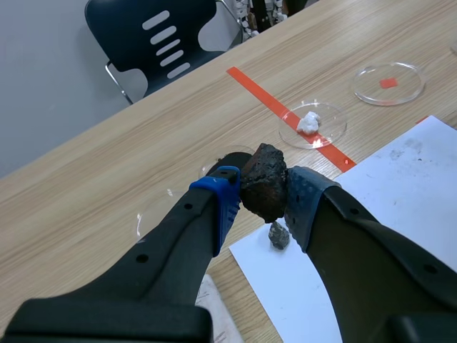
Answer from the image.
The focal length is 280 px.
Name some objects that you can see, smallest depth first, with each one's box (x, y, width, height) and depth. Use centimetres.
1. white paper sheet: [196, 274, 47, 69], 25.2 cm
2. small gray rock: [268, 222, 22, 28], 29.0 cm
3. white paper sheet: [230, 116, 227, 227], 30.2 cm
4. red tape strip: [227, 67, 129, 105], 35.7 cm
5. clear petri dish: [134, 189, 51, 53], 37.5 cm
6. white rock: [297, 111, 24, 24], 37.8 cm
7. clear petri dish: [278, 100, 69, 49], 38.2 cm
8. clear petri dish: [353, 62, 73, 44], 40.1 cm
9. clear petri dish: [199, 145, 56, 34], 40.8 cm
10. black chair: [85, 0, 158, 104], 103.6 cm

